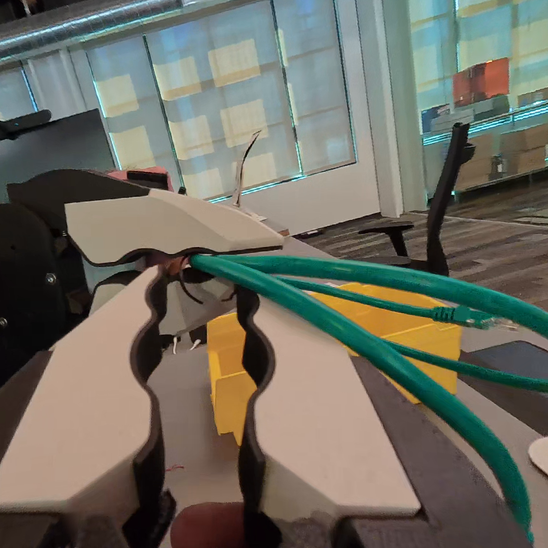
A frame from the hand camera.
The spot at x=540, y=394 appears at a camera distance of 488 mm.
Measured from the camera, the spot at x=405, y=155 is 5391 mm away.
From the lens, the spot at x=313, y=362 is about 93 mm away.
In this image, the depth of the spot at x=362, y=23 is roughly 5181 mm.
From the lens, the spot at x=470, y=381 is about 531 mm away.
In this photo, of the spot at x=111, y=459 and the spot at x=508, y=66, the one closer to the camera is the spot at x=111, y=459.
